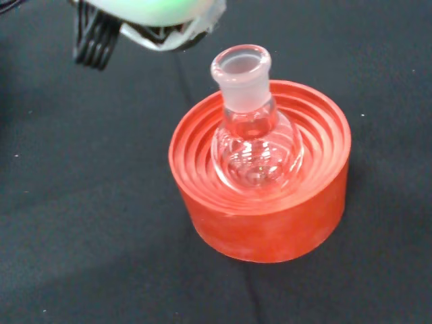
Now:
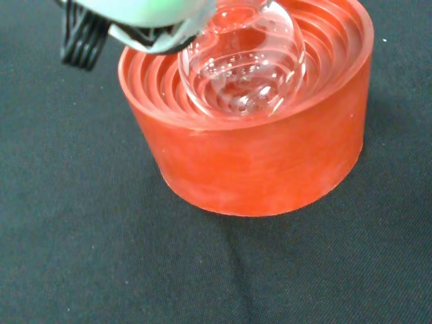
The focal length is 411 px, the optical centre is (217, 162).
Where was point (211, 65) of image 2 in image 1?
[236, 157]
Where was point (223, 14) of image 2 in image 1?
[245, 125]
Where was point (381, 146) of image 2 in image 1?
[357, 208]
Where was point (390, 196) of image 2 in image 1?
[363, 249]
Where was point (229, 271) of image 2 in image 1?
[249, 305]
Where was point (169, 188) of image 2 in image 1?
[200, 238]
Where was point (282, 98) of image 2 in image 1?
[286, 181]
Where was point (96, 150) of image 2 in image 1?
[140, 204]
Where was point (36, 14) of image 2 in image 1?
[73, 71]
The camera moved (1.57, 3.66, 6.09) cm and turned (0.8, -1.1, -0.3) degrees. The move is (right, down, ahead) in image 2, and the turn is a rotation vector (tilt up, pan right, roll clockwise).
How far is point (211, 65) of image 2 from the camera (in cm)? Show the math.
Same point in image 1: (236, 157)
Lens distortion: small
Without the rotation = (236, 157) rotated by (-0.8, 1.1, 0.3) degrees = (244, 163)
Parallax in y = 163 - 65 = 98 px
Pixels from centre = 163 - 162 = 1 px
Depth = (focal length · move down - pixels from centre · move ahead) / parallax = (411 · 3.66 - 1 · 6.09) / 98 = (1504.26 - 6.09) / 98 = 1498.17 / 98 = 15.3 cm
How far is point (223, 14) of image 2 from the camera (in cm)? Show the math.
Same point in image 1: (245, 125)
Lens distortion: small
Without the rotation = (245, 125) rotated by (-0.8, 1.1, 0.3) degrees = (253, 131)
Parallax in y = 131 - 14 = 117 px
Pixels from centre = 131 - 162 = -31 px
Depth = (focal length · move down - pixels from centre · move ahead) / parallax = (411 · 3.66 - (-31) · 6.09) / 117 = (1504.26 - (-188.79)) / 117 = 1693.05 / 117 = 14.5 cm
